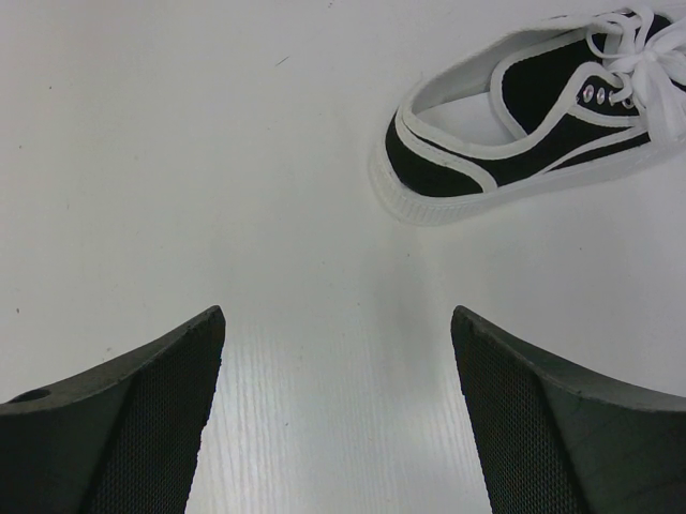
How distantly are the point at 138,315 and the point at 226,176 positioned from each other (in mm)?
120

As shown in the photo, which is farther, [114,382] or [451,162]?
[451,162]

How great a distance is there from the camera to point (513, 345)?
104 millimetres

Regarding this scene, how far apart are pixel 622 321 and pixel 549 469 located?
0.764 ft

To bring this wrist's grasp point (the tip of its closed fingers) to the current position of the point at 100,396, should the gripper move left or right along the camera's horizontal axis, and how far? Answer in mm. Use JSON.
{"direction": "left", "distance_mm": 41}

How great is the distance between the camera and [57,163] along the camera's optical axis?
0.335 meters

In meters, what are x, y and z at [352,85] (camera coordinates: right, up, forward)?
(0.008, 0.133, 0.321)

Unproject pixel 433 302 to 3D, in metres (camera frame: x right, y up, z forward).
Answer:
(0.062, -0.030, 0.280)

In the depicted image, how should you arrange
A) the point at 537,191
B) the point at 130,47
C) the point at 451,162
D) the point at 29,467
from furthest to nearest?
1. the point at 130,47
2. the point at 537,191
3. the point at 451,162
4. the point at 29,467

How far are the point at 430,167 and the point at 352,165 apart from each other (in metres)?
0.090

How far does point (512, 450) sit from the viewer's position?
0.315ft

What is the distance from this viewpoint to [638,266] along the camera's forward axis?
0.271 metres

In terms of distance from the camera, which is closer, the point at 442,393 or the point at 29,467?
the point at 29,467

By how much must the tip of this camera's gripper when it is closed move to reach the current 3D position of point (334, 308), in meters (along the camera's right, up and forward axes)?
(-0.002, -0.014, 0.137)

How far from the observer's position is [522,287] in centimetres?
27.6

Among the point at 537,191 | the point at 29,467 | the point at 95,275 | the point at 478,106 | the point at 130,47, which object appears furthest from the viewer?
the point at 130,47

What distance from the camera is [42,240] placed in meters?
0.322

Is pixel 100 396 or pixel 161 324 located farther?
pixel 161 324

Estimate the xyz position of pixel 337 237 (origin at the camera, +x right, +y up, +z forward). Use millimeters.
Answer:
(-3, 15, 296)

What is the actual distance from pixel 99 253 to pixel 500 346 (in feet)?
1.010

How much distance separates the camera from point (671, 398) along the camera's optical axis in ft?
0.231

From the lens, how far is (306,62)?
12.98 inches

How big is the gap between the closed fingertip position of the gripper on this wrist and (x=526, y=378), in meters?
0.074

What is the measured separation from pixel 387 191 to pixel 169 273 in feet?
0.551

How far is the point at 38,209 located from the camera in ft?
1.077

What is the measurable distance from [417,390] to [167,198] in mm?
228

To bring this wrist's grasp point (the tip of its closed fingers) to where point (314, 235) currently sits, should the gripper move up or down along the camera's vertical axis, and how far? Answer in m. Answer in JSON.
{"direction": "up", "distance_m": 0.037}
